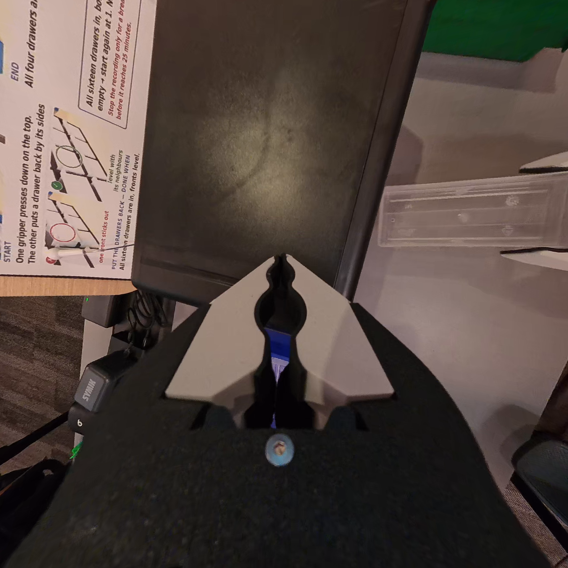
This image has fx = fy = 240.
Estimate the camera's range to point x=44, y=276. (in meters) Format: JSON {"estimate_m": 0.210}
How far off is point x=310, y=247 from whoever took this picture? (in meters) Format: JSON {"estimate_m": 0.150}
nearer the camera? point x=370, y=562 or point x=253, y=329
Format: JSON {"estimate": "point x=370, y=562"}
